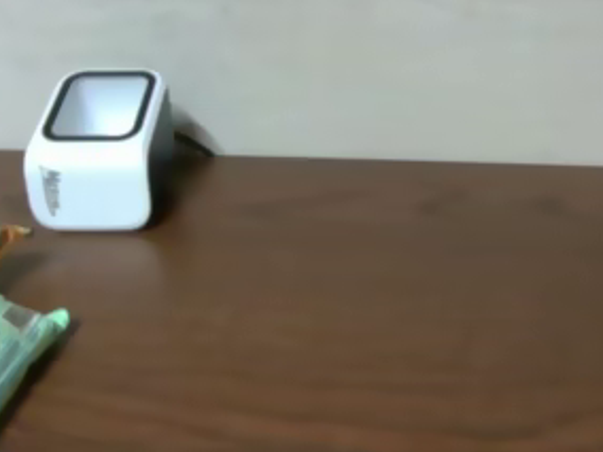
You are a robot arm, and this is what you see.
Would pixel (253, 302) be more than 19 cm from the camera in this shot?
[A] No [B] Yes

[B]

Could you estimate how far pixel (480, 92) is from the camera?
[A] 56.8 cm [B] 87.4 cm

[A]

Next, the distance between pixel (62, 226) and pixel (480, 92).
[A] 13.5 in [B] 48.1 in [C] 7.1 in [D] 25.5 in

[A]

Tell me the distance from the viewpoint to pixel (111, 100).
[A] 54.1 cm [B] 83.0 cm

[A]

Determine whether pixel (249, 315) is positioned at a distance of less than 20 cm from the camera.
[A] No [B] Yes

[A]

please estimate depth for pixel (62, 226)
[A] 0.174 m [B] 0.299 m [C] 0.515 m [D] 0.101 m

[C]

